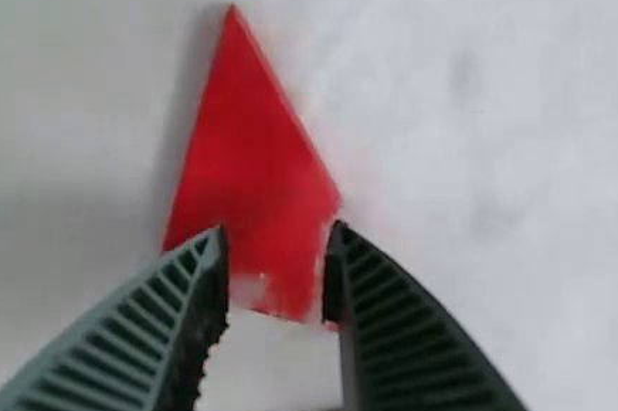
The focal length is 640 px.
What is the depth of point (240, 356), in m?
0.168
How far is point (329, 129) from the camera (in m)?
0.143
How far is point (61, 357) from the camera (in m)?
0.089
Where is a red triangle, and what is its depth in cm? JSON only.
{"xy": [243, 159], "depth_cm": 14.0}
